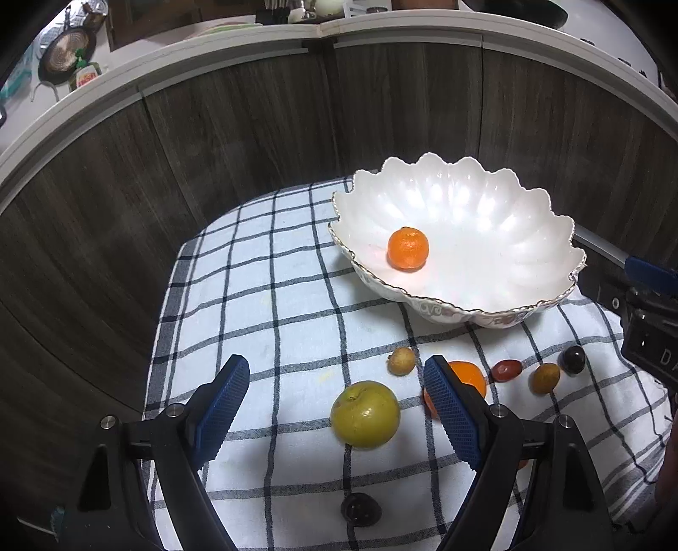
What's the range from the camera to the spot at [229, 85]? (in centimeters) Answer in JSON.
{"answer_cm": 35.0}
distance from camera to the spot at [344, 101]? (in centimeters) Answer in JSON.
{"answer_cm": 53.5}
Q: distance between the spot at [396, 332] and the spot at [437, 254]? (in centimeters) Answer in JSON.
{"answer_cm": 11.1}
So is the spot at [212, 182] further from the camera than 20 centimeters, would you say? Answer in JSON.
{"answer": true}
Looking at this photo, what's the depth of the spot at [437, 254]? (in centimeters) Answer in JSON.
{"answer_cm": 28.1}
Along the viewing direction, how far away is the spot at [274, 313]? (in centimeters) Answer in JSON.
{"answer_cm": 26.5}
